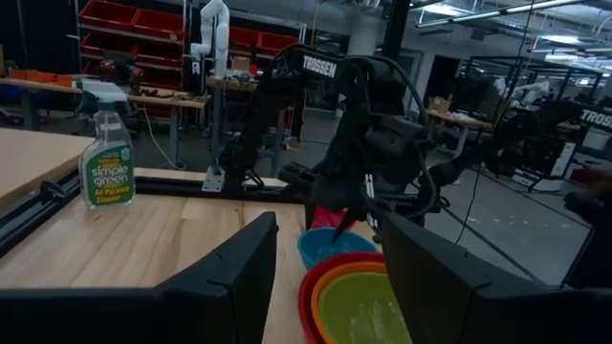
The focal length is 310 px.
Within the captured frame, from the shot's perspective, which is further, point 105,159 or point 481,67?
point 481,67

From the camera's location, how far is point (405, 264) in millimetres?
87

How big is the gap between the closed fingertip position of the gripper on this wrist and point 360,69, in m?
0.336

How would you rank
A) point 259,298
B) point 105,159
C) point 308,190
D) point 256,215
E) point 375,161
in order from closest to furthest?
point 259,298 < point 375,161 < point 308,190 < point 105,159 < point 256,215

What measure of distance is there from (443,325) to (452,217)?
3411 millimetres

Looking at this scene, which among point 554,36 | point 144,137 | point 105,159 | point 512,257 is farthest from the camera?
point 554,36

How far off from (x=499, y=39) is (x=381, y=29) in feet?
6.471

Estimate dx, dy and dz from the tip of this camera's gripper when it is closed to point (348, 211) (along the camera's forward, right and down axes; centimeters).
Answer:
(35.0, 5.0, 3.6)

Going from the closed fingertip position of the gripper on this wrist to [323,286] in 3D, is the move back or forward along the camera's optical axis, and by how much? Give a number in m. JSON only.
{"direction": "forward", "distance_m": 0.318}

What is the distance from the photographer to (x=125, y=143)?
2.239 ft

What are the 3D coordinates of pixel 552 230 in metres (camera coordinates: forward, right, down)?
(3.225, 2.571, 0.591)

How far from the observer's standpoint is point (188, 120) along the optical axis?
3.943 metres

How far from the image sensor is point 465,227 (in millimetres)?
2958

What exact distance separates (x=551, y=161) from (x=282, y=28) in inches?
171.72

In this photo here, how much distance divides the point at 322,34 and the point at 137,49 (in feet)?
9.810

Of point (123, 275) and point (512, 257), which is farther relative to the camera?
point (512, 257)

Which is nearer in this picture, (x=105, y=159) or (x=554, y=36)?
(x=105, y=159)

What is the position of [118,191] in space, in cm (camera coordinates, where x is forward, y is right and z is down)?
(69.0, -42.6, 3.8)

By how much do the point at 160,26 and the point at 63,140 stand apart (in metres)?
3.279

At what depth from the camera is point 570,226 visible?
11.225 feet

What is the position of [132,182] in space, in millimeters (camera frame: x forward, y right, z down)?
(713, -407, 19)

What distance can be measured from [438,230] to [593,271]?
1059mm

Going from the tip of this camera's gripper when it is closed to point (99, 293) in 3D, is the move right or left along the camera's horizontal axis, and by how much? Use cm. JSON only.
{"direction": "left", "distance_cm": 3.3}

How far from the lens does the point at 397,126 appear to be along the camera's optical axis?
382 millimetres

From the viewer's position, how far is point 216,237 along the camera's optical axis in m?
0.656

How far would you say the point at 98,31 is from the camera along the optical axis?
3.523 metres

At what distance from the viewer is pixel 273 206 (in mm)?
840
